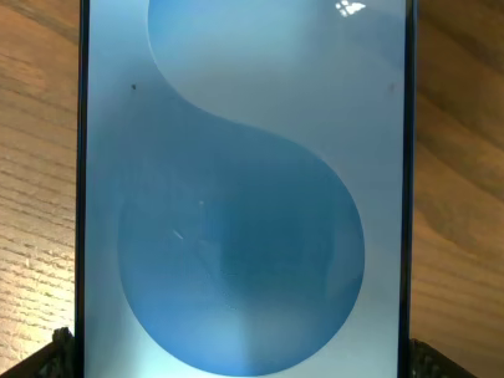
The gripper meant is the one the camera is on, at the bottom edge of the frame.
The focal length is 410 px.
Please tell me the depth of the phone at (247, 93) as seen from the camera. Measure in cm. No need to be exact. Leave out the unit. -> 8
